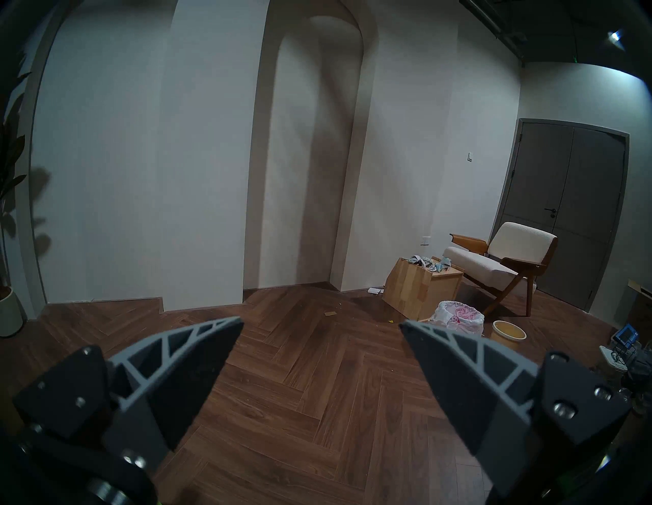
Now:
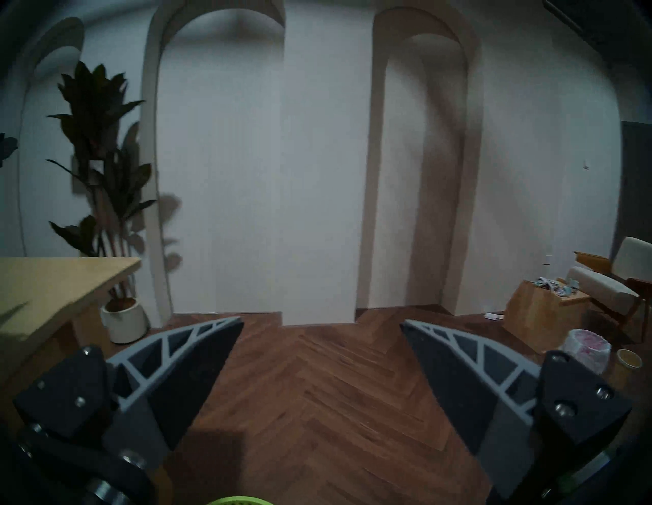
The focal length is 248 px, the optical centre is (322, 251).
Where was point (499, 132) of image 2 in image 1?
[385, 121]
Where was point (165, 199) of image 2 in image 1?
[36, 174]
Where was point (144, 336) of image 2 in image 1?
[22, 329]
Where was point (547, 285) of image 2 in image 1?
[420, 262]
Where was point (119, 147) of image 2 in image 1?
[4, 122]
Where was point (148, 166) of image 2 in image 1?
[22, 139]
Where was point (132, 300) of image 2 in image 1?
[8, 289]
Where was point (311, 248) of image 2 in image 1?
[192, 226]
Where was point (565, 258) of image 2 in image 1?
[441, 239]
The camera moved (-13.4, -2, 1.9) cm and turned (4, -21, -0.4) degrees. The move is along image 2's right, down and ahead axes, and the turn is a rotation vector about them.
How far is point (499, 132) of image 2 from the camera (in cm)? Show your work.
In image 1: (385, 121)
Lens distortion: too large to triangulate
Depth by eye ≈ 151.4 cm
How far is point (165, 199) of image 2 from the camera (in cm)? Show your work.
In image 1: (36, 174)
Lens distortion: too large to triangulate
Depth by eye ≈ 150.0 cm
